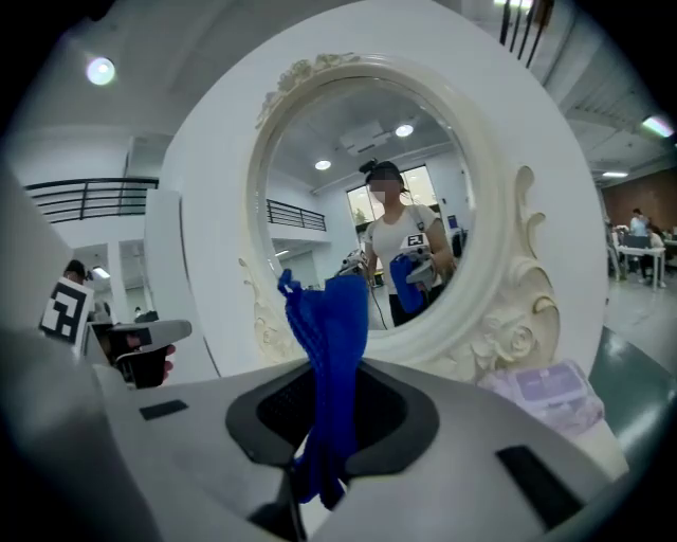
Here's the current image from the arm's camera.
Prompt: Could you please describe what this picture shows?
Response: A wide-angle view from a gripper in a bright indoor space faces an ornate, cream-framed mirror that reflects a person in a white top, with a blue cloth in the foreground.

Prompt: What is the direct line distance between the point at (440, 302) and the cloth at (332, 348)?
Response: 19.7 centimetres.

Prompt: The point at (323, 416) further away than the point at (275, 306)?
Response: Nope.

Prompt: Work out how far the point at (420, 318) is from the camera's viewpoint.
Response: 23.1 centimetres.

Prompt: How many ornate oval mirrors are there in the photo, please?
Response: Just one.

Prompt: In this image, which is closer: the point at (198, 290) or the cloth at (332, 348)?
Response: The cloth at (332, 348).

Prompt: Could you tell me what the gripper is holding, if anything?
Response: The gripper is holding a blue cloth.

